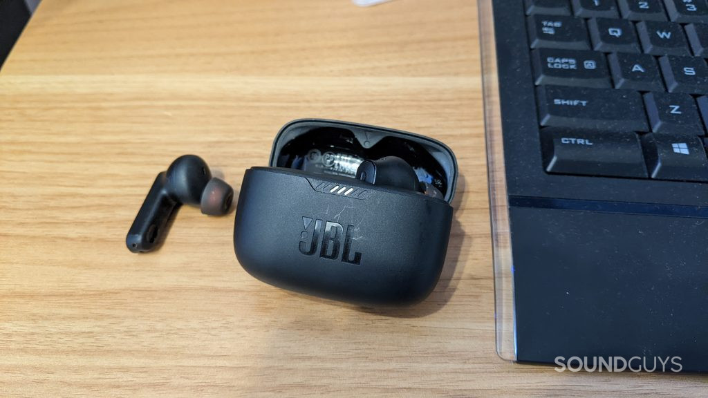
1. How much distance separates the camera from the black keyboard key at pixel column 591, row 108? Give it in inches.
Around 8.6 inches
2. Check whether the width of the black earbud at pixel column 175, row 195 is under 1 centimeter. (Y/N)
N
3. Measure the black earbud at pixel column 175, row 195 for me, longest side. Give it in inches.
Around 1.4 inches
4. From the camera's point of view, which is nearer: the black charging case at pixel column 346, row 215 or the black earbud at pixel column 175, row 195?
The black charging case
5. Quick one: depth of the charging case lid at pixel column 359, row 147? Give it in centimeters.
Around 21.6 centimeters
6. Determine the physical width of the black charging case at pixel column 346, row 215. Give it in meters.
Around 0.060 meters
